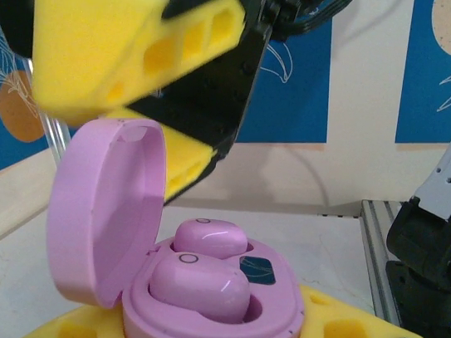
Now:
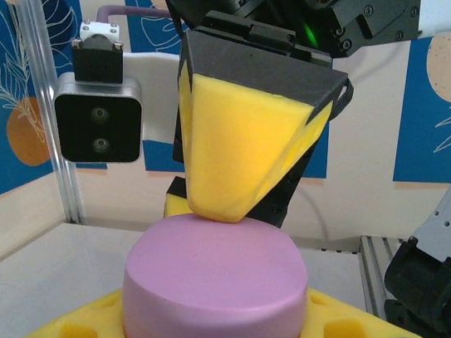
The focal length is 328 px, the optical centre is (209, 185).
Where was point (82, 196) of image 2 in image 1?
hidden
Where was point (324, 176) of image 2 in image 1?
[324, 141]
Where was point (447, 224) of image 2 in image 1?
[450, 181]
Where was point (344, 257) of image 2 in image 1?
[345, 222]
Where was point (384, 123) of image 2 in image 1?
[386, 82]
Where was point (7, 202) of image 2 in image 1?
[4, 179]
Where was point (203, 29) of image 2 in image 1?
out of view
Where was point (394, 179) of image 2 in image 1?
[397, 141]
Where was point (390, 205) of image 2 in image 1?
[392, 168]
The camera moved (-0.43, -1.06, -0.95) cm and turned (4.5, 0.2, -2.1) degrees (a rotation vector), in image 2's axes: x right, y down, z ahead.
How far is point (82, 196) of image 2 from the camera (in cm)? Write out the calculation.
In image 1: hidden, so can't triangulate
Depth by eye ≈ 89.2 cm
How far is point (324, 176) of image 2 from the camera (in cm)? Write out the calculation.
In image 1: (324, 141)
Lens distortion: small
Corrected for the turn = (324, 141) rotated by (-4.5, -0.2, 2.1) degrees = (323, 171)
Parallax in y = 171 - 176 = -5 px, too small to triangulate
Depth by eye ≈ 67.6 cm
